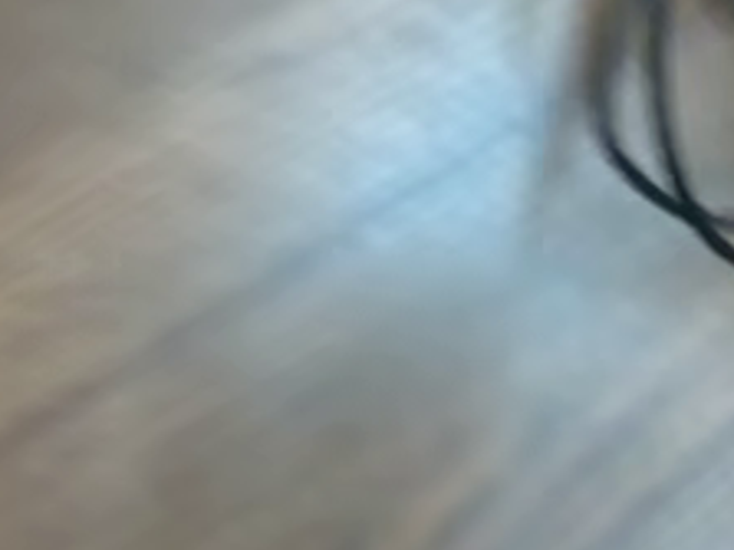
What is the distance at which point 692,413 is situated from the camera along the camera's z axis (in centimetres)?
35.8

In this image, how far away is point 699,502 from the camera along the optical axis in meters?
0.36

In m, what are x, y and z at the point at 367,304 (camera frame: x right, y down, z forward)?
(0.000, 0.010, 0.365)

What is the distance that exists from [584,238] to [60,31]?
0.20 meters

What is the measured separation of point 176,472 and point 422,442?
8.4 centimetres

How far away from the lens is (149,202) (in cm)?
37.0

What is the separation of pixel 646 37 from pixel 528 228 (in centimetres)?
7.7

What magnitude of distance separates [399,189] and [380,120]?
0.082 feet

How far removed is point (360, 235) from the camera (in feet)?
1.20

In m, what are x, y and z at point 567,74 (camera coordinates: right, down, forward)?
(0.069, -0.069, 0.366)

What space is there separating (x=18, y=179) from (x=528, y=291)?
0.18 m

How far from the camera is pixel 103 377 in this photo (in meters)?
0.37

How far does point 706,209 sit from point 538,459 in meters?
0.10

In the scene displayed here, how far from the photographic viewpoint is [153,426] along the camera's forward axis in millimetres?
366

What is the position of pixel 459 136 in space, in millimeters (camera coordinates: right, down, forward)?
(31, -48, 366)

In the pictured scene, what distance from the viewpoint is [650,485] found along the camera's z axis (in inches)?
14.08

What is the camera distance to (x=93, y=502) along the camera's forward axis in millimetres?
366

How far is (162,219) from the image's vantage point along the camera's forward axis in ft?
1.21
